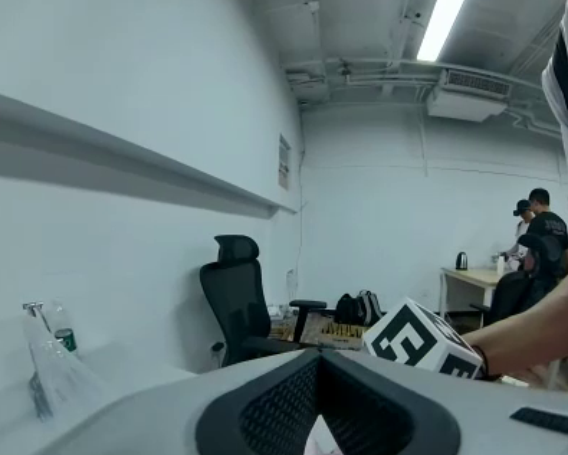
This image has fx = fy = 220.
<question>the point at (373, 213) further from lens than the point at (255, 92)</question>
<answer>yes</answer>
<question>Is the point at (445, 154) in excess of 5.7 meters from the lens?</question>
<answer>no</answer>
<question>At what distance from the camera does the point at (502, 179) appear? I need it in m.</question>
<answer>2.1 meters</answer>
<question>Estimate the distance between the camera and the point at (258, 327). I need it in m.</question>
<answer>1.3 meters</answer>
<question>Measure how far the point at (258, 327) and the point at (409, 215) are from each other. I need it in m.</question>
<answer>2.3 meters</answer>
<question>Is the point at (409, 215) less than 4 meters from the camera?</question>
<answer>yes</answer>
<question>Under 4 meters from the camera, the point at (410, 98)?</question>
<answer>yes</answer>
